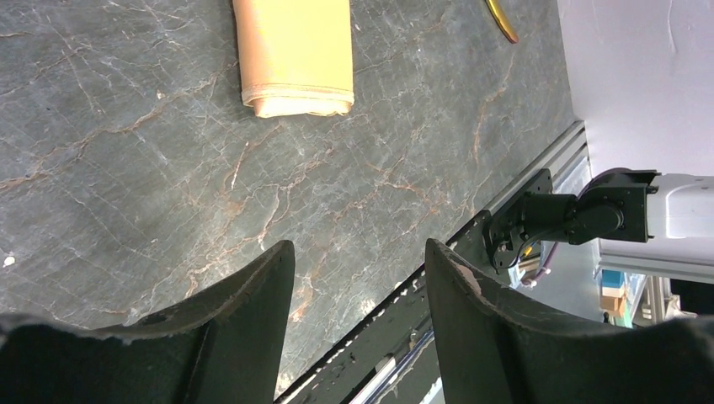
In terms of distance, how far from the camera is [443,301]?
0.378ft

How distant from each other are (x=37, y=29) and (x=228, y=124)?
3.77 inches

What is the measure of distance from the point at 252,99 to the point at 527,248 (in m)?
0.433

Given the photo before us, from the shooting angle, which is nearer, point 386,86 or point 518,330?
point 518,330

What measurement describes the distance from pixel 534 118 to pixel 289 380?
1.579 feet

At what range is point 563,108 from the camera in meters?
0.613

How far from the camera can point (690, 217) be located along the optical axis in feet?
1.157

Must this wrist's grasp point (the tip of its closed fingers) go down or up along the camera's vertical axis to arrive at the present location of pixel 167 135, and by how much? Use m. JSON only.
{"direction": "up", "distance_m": 0.057}

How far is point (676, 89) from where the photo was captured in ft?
1.864

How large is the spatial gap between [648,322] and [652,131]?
874mm

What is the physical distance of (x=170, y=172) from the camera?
20.7cm

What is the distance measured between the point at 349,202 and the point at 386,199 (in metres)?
0.044

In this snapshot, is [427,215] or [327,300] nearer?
[327,300]

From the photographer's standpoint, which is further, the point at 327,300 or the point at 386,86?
the point at 386,86

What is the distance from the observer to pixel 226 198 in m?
0.229

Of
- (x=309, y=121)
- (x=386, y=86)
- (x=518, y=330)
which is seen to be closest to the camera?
(x=518, y=330)

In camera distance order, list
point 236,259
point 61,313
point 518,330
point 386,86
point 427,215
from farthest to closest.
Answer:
point 427,215
point 386,86
point 236,259
point 61,313
point 518,330

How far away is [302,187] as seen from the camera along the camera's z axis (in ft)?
0.877

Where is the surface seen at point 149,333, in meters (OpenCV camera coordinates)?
(-0.036, 0.022, 0.061)

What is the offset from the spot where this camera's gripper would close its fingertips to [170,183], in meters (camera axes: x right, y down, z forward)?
(-0.108, -0.030, 0.058)

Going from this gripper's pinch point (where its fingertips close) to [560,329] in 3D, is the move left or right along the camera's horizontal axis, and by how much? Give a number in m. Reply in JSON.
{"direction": "right", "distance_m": 0.035}

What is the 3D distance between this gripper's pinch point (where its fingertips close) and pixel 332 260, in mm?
141

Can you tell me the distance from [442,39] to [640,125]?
46.7cm

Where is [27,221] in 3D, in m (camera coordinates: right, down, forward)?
(-0.155, 0.009, 0.167)

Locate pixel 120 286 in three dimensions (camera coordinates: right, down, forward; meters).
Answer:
(-0.129, 0.044, 0.192)

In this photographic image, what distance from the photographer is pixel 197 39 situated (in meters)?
0.215

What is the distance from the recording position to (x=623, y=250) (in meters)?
0.735
